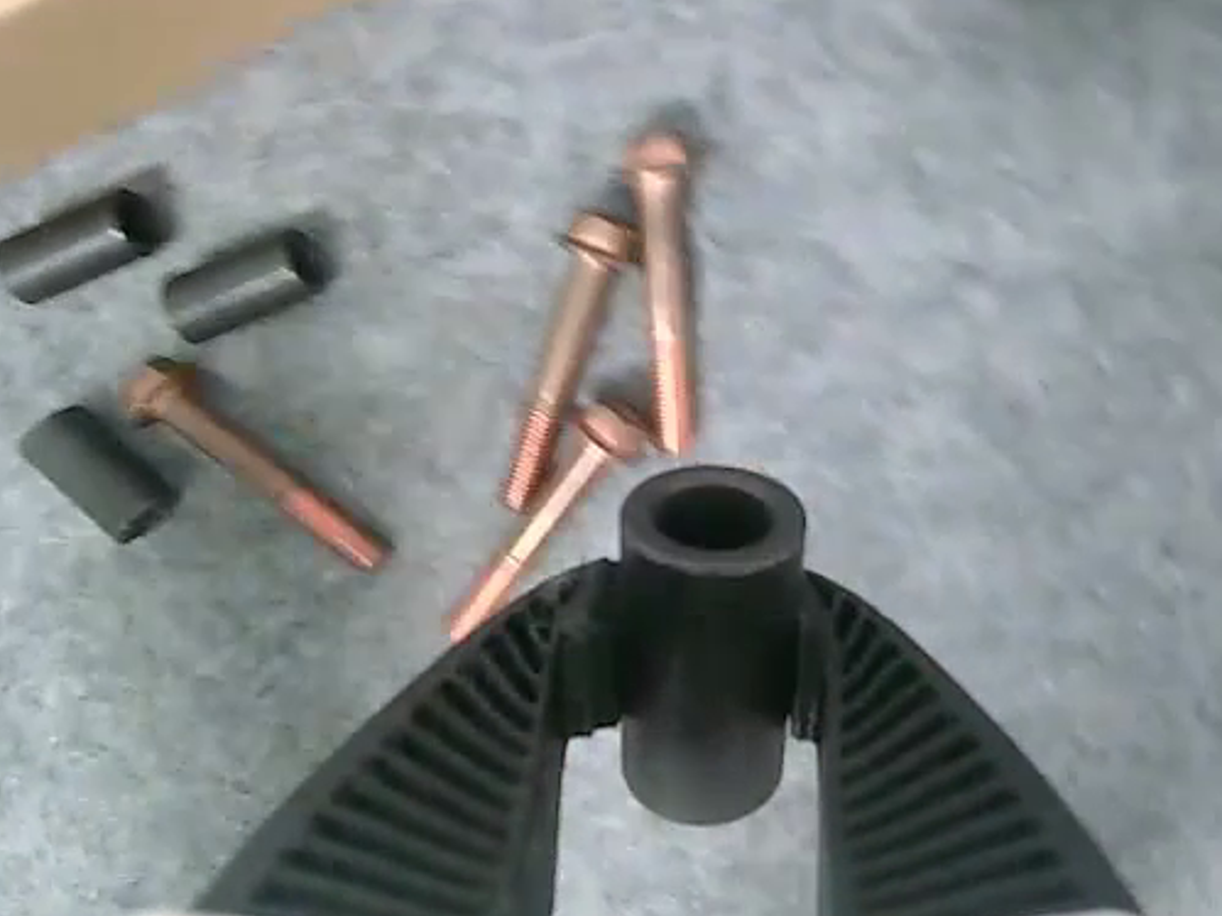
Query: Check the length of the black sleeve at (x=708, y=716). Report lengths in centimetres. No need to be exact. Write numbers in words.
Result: four centimetres
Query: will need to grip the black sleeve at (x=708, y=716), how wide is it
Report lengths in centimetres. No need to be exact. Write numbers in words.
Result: two centimetres
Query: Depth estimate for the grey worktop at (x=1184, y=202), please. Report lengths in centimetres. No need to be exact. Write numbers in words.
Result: twenty-five centimetres
